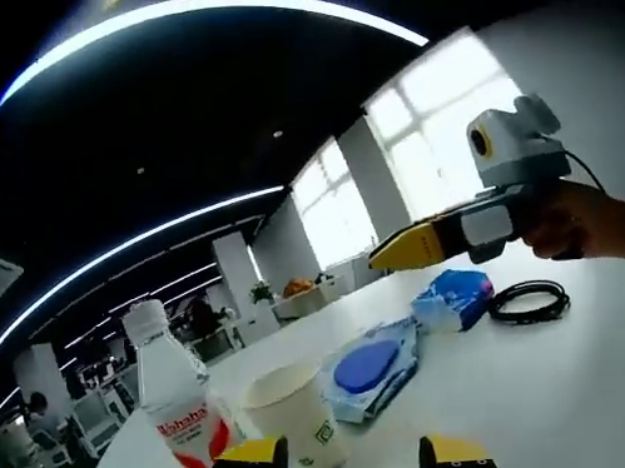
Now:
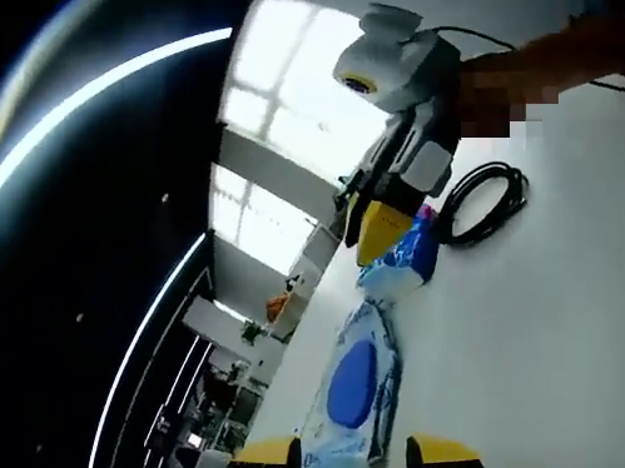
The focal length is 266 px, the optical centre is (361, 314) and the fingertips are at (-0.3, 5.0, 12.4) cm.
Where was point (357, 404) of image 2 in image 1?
[365, 378]
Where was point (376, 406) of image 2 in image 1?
[385, 383]
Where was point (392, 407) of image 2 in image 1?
[397, 390]
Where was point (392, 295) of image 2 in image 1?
[430, 327]
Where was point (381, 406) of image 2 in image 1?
[390, 384]
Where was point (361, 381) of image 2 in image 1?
[376, 366]
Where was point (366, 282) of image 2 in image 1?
[418, 304]
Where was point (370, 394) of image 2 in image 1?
[380, 376]
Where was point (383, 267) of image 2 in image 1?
[439, 301]
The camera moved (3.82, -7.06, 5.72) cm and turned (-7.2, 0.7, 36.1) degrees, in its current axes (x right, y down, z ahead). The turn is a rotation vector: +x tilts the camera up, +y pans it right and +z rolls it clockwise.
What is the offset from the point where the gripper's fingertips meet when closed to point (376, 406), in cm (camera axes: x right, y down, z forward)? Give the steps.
Match in image 1: (385, 383)
Lens distortion: small
Without the rotation = (385, 383) rotated by (7.2, -0.7, -36.1) degrees = (407, 325)
Parallax in y = 325 - 406 = -81 px
Pixels from centre = 325 - 314 = 11 px
Depth = (focal length × move down - pixels from centre × move ahead) / parallax = (266 × (-7.06) - 11 × 5.72) / (-81) = (-1877.96 - 62.92) / (-81) = -1940.88 / (-81) = 24.0 cm
Right of the camera ≈ 1.4 cm
Down from the camera ≈ 8.6 cm
From the fingertips = (right, down, depth) - fingertips = (1.4, 8.6, 24.0) - (-0.3, 5.0, 12.4) = (1.7, 3.6, 11.6) cm
Between the fingers? no
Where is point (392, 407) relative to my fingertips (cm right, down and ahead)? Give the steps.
Match in image 1: (397, 390)
Lens distortion: small
Without the rotation = (397, 390) rotated by (7.2, -0.7, -36.1) degrees = (420, 323)
Parallax in y = 323 - 407 = -84 px
Pixels from centre = 323 - 314 = 9 px
Depth = (focal length × move down - pixels from centre × move ahead) / parallax = (266 × (-7.06) - 9 × 5.72) / (-84) = (-1877.96 - 51.48) / (-84) = -1929.44 / (-84) = 23.0 cm
Right of the camera ≈ 2.9 cm
Down from the camera ≈ 8.4 cm
From the fingertips = (right, down, depth) - fingertips = (2.9, 8.4, 23.0) - (-0.3, 5.0, 12.4) = (3.2, 3.4, 10.6) cm
Between the fingers? no
